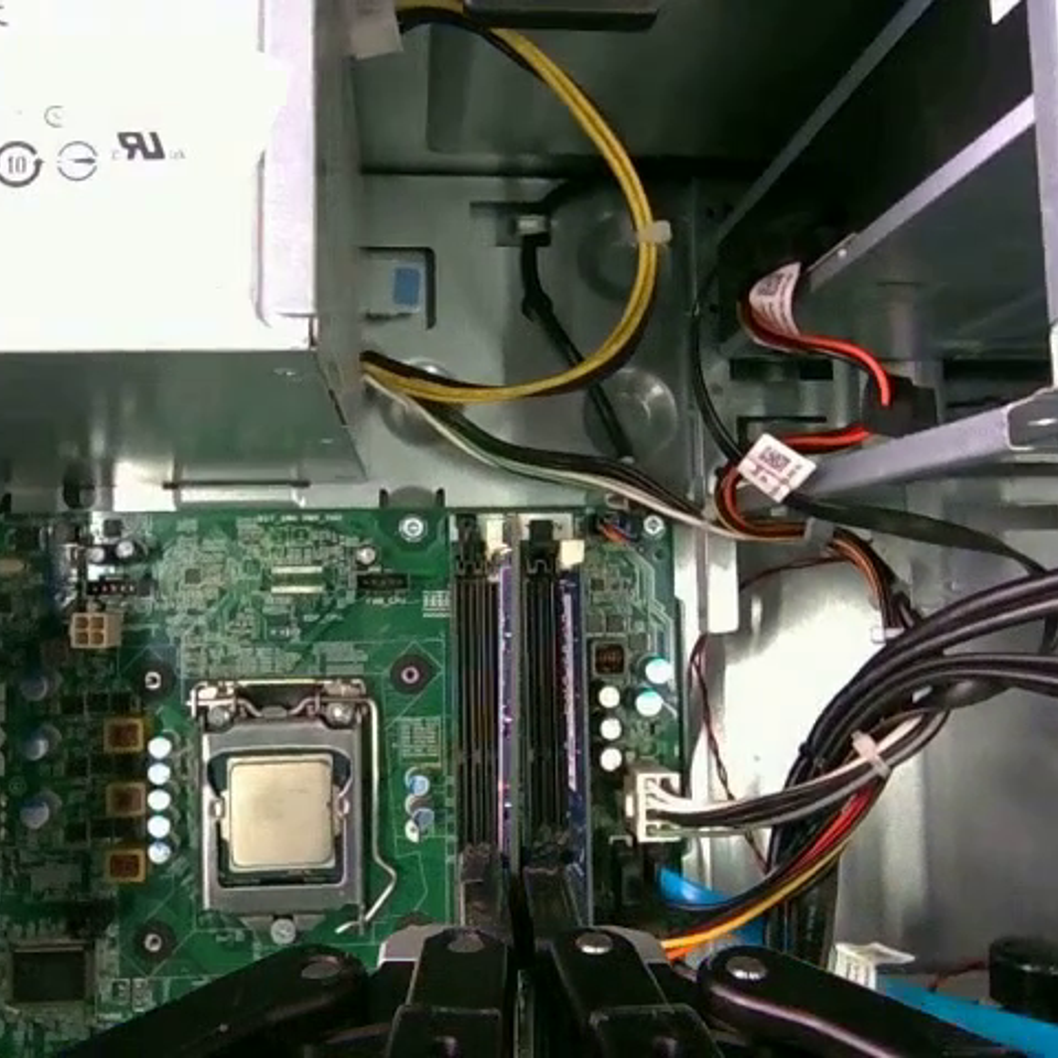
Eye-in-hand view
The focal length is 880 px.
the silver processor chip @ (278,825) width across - 1.2 inches.
